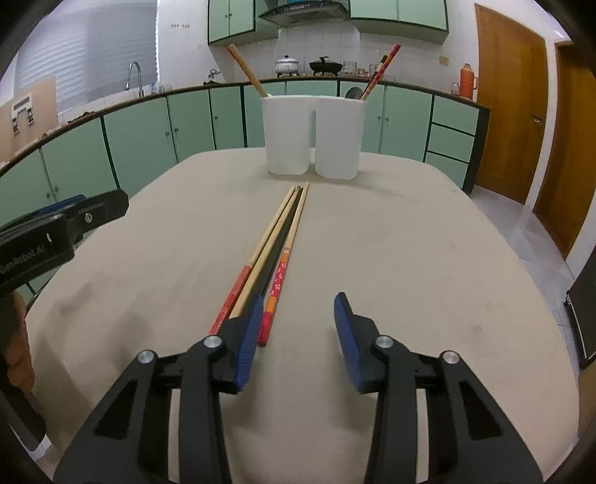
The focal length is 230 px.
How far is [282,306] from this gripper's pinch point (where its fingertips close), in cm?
2.8

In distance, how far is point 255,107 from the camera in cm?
185.1

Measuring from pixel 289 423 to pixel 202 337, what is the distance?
78mm

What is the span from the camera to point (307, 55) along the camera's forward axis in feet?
5.823

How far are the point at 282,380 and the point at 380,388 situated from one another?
0.223 feet

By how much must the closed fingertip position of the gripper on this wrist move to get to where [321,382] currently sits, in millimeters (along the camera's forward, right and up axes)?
(-19, 11, -40)

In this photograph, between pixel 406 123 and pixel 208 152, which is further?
pixel 406 123

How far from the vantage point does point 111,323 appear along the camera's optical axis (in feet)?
0.421

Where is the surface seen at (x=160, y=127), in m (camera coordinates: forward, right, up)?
(1.190, -0.931, 0.781)

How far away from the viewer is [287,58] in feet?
5.415

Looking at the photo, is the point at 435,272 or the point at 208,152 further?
the point at 208,152

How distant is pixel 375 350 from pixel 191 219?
24.1 centimetres

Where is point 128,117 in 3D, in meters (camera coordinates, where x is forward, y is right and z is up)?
(0.949, -1.049, 0.774)

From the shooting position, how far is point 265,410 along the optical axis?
96 mm

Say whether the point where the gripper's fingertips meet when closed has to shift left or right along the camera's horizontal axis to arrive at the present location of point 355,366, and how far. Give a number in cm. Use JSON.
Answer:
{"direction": "right", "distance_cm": 1.9}

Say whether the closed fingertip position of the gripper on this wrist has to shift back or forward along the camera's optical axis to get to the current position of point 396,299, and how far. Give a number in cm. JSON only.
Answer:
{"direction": "forward", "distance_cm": 2.6}

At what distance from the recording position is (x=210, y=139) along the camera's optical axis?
1672mm

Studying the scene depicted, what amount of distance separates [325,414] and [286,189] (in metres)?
0.265

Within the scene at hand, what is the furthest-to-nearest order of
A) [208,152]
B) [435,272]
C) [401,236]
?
[208,152], [401,236], [435,272]

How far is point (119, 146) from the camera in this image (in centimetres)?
97.7

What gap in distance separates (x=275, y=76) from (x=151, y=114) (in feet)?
5.160

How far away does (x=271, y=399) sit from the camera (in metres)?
0.102

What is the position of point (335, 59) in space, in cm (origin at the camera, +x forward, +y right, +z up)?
(170.7, 36.7, 183.5)

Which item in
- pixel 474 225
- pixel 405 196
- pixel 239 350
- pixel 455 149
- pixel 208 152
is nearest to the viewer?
pixel 239 350

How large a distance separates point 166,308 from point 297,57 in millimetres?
2625

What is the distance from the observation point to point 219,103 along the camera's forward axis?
161.3 centimetres
